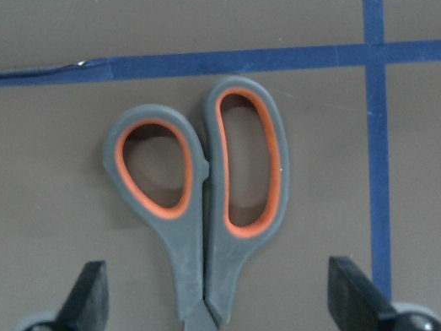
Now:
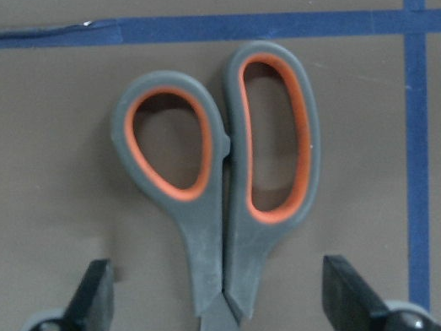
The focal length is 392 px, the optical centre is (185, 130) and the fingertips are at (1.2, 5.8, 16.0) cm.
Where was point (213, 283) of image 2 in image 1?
[195, 292]
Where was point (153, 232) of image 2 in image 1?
[141, 246]
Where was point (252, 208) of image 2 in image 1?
[229, 224]
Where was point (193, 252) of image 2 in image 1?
[177, 264]
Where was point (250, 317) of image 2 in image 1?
[227, 322]
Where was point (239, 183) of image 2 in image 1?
[217, 203]
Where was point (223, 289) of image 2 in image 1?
[204, 296]
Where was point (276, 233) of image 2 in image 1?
[251, 246]
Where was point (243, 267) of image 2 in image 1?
[221, 277]
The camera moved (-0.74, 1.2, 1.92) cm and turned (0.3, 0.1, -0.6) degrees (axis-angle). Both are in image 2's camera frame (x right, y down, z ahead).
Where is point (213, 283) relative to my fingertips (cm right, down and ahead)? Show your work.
Same point in image 1: (195, 292)
Lens distortion: small
Corrected for the turn = (195, 292) rotated by (-0.3, -0.1, 0.6) degrees = (193, 294)
Shift in x = 193 − 213 = -20 px
Pixels from centre = 193 − 185 = 8 px
Depth = (focal length × move right − pixels from centre × move ahead) ÷ shift = (392 × (-0.74) − 8 × 1.92) ÷ (-20) = (-290.08 − 15.36) ÷ (-20) = -305.44 ÷ (-20) = 15.3 cm
Right of the camera = (x − centre x) × depth ÷ focal length = (213 − 185) × 15.3 ÷ 392 = 1.1 cm
Down from the camera = (y − centre y) × depth ÷ focal length = (283 − 130) × 15.3 ÷ 392 = 6.0 cm
From the fingertips = (right, down, depth) − fingertips = (1.1, 6.0, 15.3) − (1.2, 5.8, 16.0) = (-0.1, 0.2, -0.7) cm
Between the fingers? yes
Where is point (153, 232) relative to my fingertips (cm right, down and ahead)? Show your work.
Same point in image 1: (141, 246)
Lens distortion: small
Corrected for the turn = (141, 246) rotated by (-0.3, -0.1, 0.6) degrees = (139, 248)
Shift in y = 248 − 232 = 16 px
Pixels from centre = 248 − 130 = 118 px
Depth = (focal length × move down − pixels from centre × move ahead) ÷ shift = (392 × 1.2 − 118 × 1.92) ÷ 16 = (470.4 − 226.56) ÷ 16 = 243.84 ÷ 16 = 15.2 cm
Right of the camera = (x − centre x) × depth ÷ focal length = (153 − 185) × 15.2 ÷ 392 = -1.2 cm
Down from the camera = (y − centre y) × depth ÷ focal length = (232 − 130) × 15.2 ÷ 392 = 4.0 cm
From the fingertips = (right, down, depth) − fingertips = (-1.2, 4.0, 15.2) − (1.2, 5.8, 16.0) = (-2.4, -1.8, -0.8) cm
Between the fingers? no
